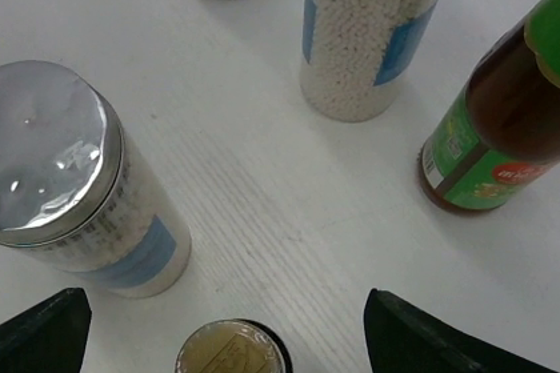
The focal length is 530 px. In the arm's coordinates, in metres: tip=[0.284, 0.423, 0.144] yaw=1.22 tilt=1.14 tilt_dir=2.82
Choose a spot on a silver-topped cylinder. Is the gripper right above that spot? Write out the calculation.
Silver-topped cylinder: at (36, 163)
Where the gripper would land: (246, 337)
Gap right in the picture ~ -0.052 m
Gap up in the picture ~ 0.038 m
Picture right, in the arm's axes = (cos(yaw), sin(yaw)) = (cos(1.22), sin(1.22)) = (0.344, 0.939)
Picture up, in the arm's axes = (-sin(yaw), cos(yaw)) = (-0.939, 0.344)
Move = gap right * picture right + gap up * picture up = -0.052 * (0.344, 0.939) + 0.038 * (-0.939, 0.344) = (-0.054, -0.036) m
Goal = tip + move = (0.284, 0.423) + (-0.054, -0.036) = (0.230, 0.387) m
Length of the move = sqrt((-0.054)**2 + (-0.036)**2) = 0.065 m
Lined up (within 0.02 m)? 0.065 >= 0.02, so no
